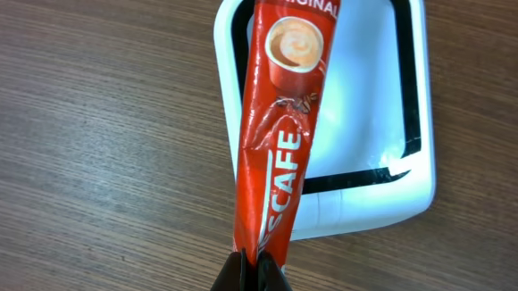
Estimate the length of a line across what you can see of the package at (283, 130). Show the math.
Physical size ≈ 2.2 cm
Endpoints: (241, 125), (314, 134)
Size in pixels = √((314 - 241)² + (134 - 125)²) = 74 px
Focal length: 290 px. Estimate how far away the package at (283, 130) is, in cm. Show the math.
Distance = focal length × physical size / size in pixels = 290 × 2.2 / 74 = 8.6 cm
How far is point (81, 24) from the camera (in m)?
0.223
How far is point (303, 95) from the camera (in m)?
0.083
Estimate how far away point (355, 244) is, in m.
0.180
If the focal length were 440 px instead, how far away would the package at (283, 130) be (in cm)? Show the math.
Distance = focal length × physical size / size in pixels = 440 × 2.2 / 74 = 13.1 cm
